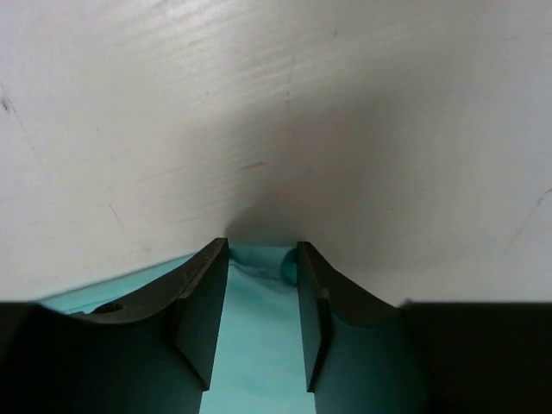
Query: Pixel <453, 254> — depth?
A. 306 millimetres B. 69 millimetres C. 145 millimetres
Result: C.
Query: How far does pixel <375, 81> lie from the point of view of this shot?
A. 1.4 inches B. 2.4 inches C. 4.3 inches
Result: C.
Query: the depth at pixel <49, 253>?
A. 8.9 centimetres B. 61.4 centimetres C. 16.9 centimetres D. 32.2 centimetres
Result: C.
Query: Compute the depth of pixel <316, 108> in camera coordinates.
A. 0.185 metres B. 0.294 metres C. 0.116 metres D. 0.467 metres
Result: C.
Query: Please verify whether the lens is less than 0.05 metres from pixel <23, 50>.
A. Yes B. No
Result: B.
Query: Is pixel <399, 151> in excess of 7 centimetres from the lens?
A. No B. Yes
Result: B.
